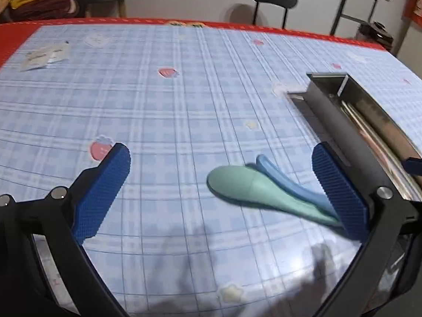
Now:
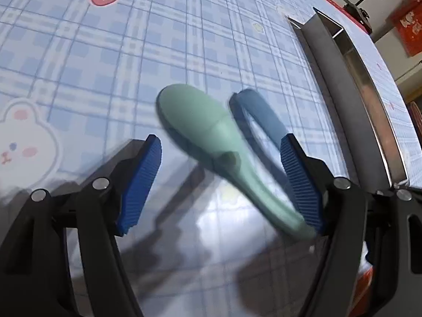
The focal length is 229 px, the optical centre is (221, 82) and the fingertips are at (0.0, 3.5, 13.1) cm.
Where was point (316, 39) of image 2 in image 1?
[320, 105]
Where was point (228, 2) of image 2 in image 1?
[217, 111]
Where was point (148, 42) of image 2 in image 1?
[144, 184]
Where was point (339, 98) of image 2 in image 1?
[356, 156]
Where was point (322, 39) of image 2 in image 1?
[324, 103]
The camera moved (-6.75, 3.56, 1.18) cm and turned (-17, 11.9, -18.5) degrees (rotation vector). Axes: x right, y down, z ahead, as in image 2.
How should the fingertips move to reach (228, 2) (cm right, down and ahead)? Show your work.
In image 1: (217, 111)
Lens distortion: small
Corrected for the turn = (217, 111) rotated by (17, -11.9, 18.5) degrees = (171, 32)
Disparity in x = 171 - 228 = -57 px
Pixels from centre = 171 - 221 = -50 px
Depth = (focal length * move right - pixels from centre * move ahead) / disparity = (229 * (-6.75) - (-50) * 1.18) / (-57) = (-1545.75 - (-59)) / (-57) = -1486.75 / (-57) = 26.1 cm
Right of the camera ≈ 0.7 cm
Down from the camera ≈ -9.5 cm
Offset = (right, down, depth) - fingertips = (0.7, -9.5, 26.1) - (0.0, 3.5, 13.1) = (0.7, -13.0, 13.0) cm
Between the fingers? no
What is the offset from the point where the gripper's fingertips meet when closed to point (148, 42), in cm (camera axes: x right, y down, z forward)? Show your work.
In image 1: (144, 184)
Lens distortion: too large to triangulate
Estimated depth ≈ 16.4 cm
Right of the camera ≈ -5.5 cm
Down from the camera ≈ -3.0 cm
Offset = (right, down, depth) - fingertips = (-5.5, -3.0, 16.4) - (0.0, 3.5, 13.1) = (-5.5, -6.5, 3.3) cm
Between the fingers? no
